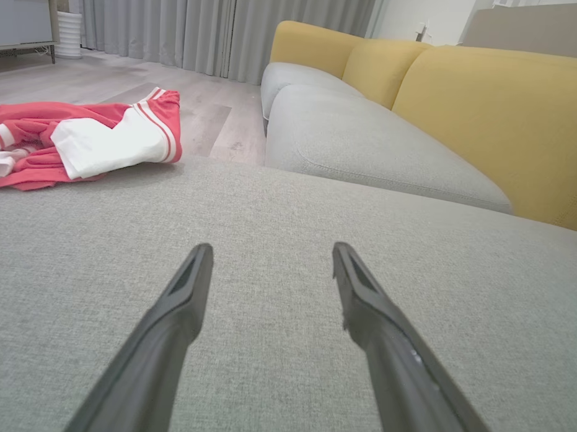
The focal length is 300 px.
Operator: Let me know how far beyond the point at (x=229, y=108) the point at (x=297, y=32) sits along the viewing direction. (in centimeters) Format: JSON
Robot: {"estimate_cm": 35.3}
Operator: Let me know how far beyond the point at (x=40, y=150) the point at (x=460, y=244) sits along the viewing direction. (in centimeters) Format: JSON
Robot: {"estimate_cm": 5.2}
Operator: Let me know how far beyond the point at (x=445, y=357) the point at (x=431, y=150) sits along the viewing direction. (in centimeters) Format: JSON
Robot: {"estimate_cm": 64.3}
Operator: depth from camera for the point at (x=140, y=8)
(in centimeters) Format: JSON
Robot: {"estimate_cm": 309.2}
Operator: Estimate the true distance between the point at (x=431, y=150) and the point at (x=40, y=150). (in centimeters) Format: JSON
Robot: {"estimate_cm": 86.0}
